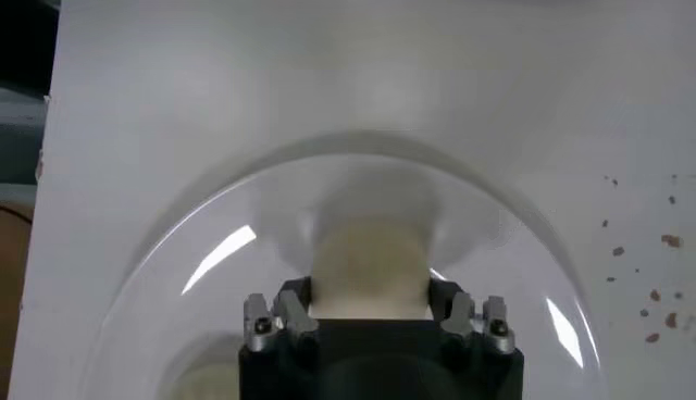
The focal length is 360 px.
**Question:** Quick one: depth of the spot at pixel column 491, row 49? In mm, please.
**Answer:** 261 millimeters

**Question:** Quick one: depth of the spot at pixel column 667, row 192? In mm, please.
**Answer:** 259 millimeters

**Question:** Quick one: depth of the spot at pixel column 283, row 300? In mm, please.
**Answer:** 178 millimeters

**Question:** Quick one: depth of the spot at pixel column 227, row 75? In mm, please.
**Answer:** 251 millimeters

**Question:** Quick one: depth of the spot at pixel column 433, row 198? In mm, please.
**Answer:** 232 millimeters

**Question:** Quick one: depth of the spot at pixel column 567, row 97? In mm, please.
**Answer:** 261 millimeters

